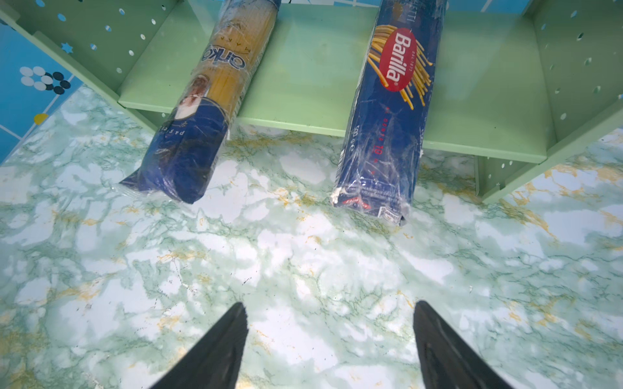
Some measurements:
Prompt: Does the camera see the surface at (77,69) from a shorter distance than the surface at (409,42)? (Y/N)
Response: N

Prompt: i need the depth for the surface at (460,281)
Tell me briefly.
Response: Around 28.2 centimeters.

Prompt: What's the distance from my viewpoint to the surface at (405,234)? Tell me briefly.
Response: Looks like 30.8 centimeters.

